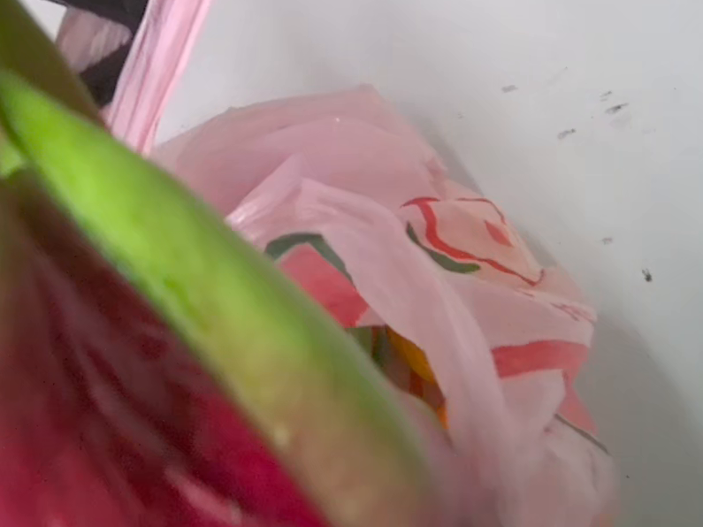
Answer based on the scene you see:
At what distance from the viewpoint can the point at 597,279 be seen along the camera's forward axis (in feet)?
1.157

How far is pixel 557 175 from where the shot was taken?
14.67 inches

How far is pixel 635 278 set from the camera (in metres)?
0.358

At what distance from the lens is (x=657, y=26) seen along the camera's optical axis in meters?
0.424

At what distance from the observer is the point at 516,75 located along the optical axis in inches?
15.46

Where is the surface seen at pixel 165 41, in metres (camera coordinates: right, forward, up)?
(-0.050, 0.151, 0.057)

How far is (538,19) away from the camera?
41.2cm

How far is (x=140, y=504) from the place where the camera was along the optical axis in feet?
0.182

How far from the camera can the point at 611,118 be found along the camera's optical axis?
15.47 inches

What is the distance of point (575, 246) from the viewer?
0.358 meters

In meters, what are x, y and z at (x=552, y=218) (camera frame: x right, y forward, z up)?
(0.105, 0.362, 0.025)
